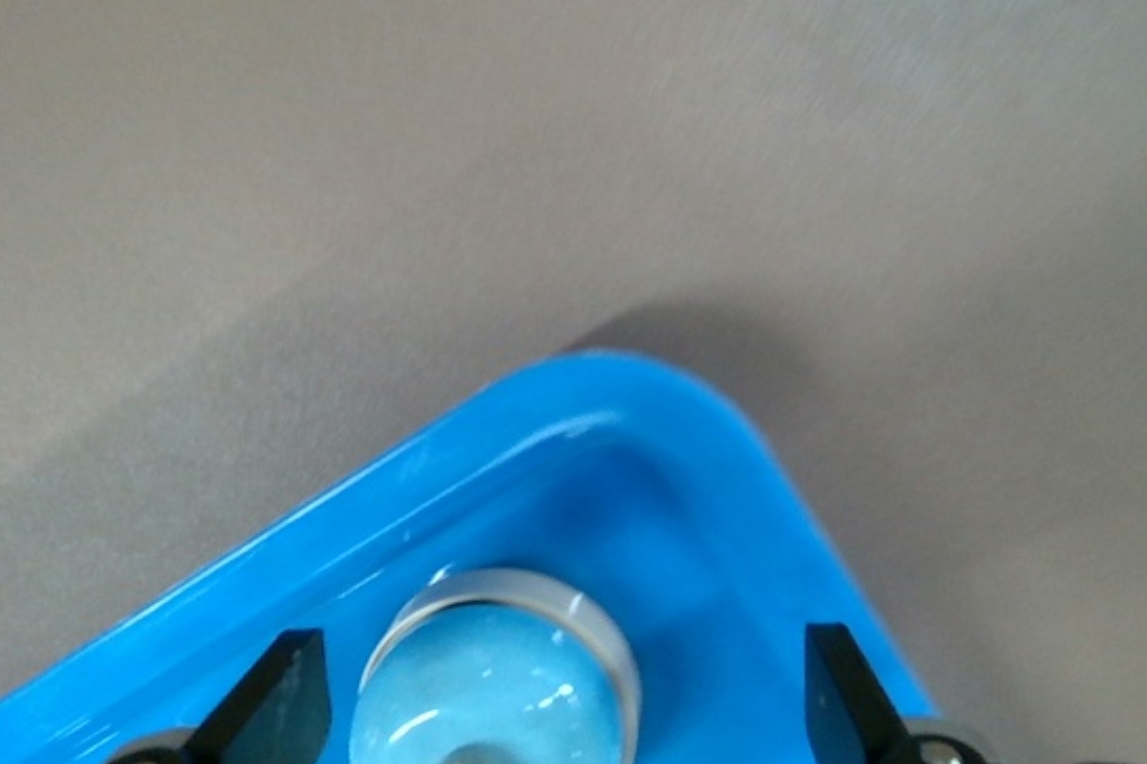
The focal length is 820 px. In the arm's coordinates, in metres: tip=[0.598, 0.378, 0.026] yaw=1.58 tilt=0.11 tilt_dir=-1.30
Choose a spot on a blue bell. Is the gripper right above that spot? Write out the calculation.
Blue bell: at (494, 706)
Going straight down, the gripper lands at: (576, 605)
Offset right in the image: about -0.013 m
Offset up in the image: about -0.011 m
Image right, in the arm's axes = (cos(yaw), sin(yaw)) = (cos(1.58), sin(1.58)) = (-0.009, 1.000)
Image up, in the arm's axes = (-sin(yaw), cos(yaw)) = (-1.000, -0.009)
Move = offset right * image right + offset up * image up = -0.013 * (-0.009, 1.000) + (-0.011) * (-1.000, -0.009) = (0.011, -0.013) m
Goal = tip + move = (0.598, 0.378) + (0.011, -0.013) = (0.609, 0.365) m
Distance to move = sqrt(0.011^2 + (-0.013)^2) = 0.017 m
Lined up (within 0.02 m)? 0.017 < 0.02, so yes
